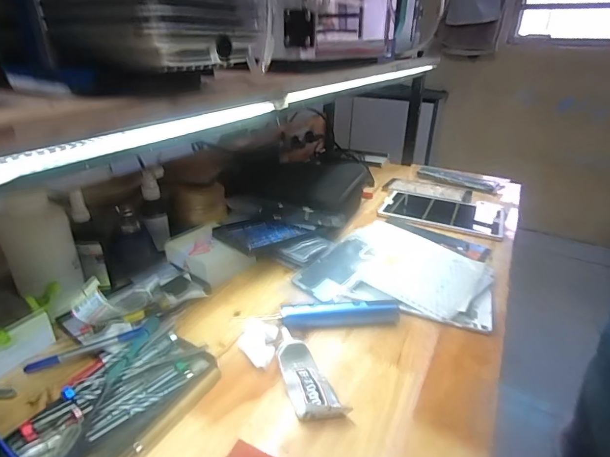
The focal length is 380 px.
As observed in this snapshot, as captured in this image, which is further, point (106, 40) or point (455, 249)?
point (455, 249)

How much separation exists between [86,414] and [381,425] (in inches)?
10.92

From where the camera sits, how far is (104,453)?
0.326 meters

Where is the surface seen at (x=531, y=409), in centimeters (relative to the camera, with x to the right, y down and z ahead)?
(86.7, 69.2, 146.2)

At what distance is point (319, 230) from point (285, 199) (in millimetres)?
119

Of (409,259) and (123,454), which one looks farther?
(409,259)

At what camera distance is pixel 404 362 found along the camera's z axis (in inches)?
17.44

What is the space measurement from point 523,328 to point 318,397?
174.9 centimetres

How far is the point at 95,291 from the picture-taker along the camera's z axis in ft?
1.506

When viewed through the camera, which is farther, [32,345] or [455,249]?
[455,249]

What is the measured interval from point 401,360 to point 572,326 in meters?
1.729

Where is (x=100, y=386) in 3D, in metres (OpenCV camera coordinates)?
(-0.202, 0.156, 0.375)

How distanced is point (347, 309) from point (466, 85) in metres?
1.713

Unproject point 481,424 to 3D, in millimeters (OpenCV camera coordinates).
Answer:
(170, 190, 369)

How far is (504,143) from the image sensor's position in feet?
5.896

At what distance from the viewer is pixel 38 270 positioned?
18.13 inches

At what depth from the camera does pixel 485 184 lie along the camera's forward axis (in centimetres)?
92.9

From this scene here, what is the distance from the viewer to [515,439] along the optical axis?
1306mm

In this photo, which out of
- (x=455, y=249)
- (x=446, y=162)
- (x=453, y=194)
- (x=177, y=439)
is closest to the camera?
(x=177, y=439)

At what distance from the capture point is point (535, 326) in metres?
1.784

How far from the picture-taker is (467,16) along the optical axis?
1726mm

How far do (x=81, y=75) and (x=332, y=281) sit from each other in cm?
41.1

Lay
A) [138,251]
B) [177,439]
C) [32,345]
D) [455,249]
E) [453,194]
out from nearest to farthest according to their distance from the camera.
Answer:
[177,439], [32,345], [138,251], [455,249], [453,194]
